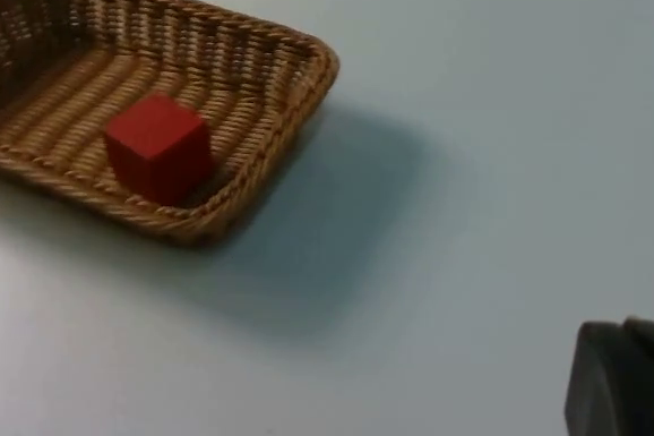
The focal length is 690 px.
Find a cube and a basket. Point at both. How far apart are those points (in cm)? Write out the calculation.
Cube: pixel (156, 140), depth ≈ 45.0 cm
Basket: pixel (94, 40), depth ≈ 59.9 cm
Difference in the image plane ≈ 13.6 cm
Depth difference = 59.9 - 45.0 = 14.9 cm
Total distance = √(difference in the image plane² + depth difference²) = √(13.6² + 14.9²) = 20.2 cm
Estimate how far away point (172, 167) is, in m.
0.458
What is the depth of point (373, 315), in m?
0.430
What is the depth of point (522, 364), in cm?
40.8
